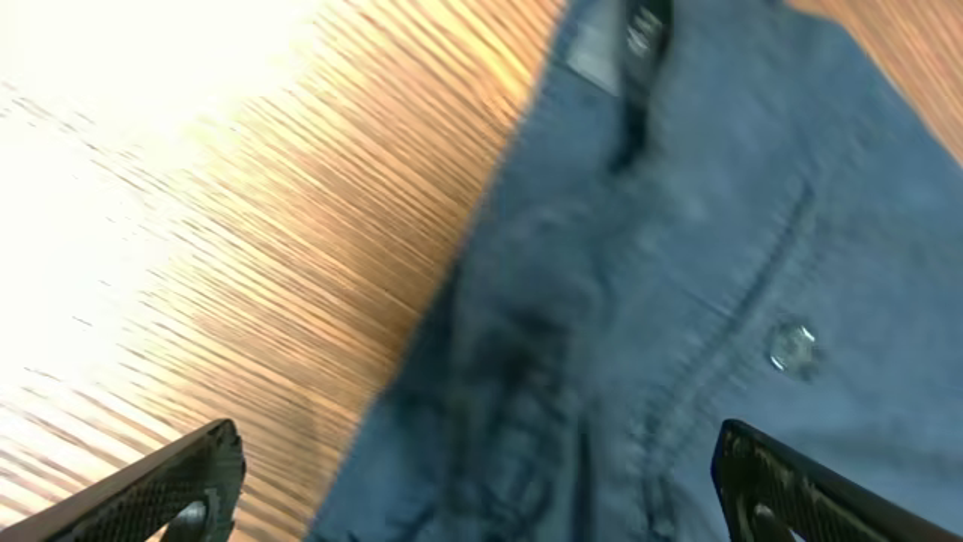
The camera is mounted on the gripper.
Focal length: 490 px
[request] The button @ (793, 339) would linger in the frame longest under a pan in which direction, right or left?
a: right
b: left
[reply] a
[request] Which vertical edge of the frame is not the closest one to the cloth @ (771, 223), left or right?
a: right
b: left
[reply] b
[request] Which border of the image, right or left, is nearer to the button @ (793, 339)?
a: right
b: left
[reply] a
